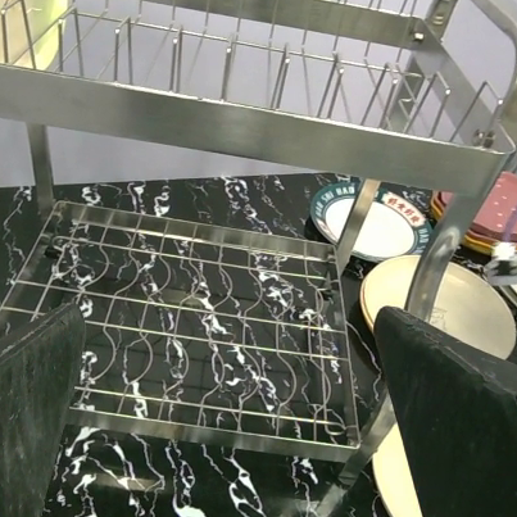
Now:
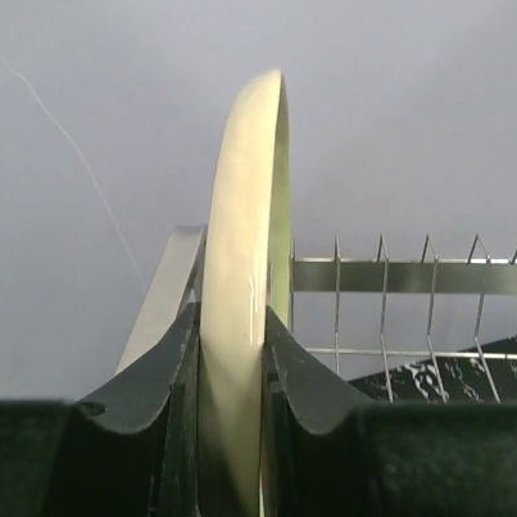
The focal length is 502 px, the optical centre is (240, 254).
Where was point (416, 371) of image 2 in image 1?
[229, 181]
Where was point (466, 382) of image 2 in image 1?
[268, 196]
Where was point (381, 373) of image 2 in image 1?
[200, 179]
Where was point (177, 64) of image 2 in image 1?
out of view
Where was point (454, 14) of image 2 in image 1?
out of view
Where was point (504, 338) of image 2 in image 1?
[308, 173]
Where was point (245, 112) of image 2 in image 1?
out of view
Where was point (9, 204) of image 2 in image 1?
out of view
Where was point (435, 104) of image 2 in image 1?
out of view
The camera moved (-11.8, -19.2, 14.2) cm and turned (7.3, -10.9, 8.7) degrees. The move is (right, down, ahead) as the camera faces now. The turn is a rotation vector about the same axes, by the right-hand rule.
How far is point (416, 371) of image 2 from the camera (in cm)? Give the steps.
In image 1: (229, 181)
Lens distortion: small
Without the rotation = (229, 181) rotated by (-7.3, 10.9, -8.7) degrees = (319, 240)
Parallax in y = 240 - 371 = -131 px
Pixels from centre = 240 - 254 = -14 px
Depth = (focal length * move down - pixels from centre * move ahead) / parallax = (502 * (-19.2) - (-14) * 14.2) / (-131) = (-9638.4 - (-198.8)) / (-131) = -9439.6 / (-131) = 72.1 cm
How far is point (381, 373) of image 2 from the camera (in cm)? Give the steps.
In image 1: (200, 179)
Lens distortion: small
Without the rotation = (200, 179) rotated by (-7.3, 10.9, -8.7) degrees = (290, 243)
Parallax in y = 243 - 373 = -130 px
Pixels from centre = 243 - 254 = -11 px
Depth = (focal length * move down - pixels from centre * move ahead) / parallax = (502 * (-19.2) - (-11) * 14.2) / (-130) = (-9638.4 - (-156.2)) / (-130) = -9482.2 / (-130) = 72.9 cm
